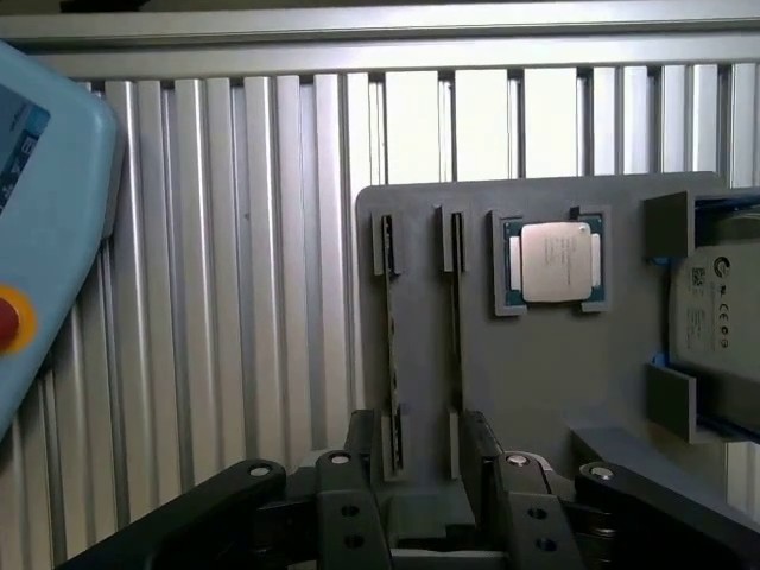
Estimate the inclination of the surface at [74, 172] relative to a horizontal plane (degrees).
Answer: roughly 3°
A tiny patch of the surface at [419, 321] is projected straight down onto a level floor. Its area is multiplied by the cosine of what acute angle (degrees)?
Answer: roughly 2°
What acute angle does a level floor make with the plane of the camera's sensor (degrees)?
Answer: roughly 1°
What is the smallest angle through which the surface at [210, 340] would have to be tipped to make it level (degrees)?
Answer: roughly 0°
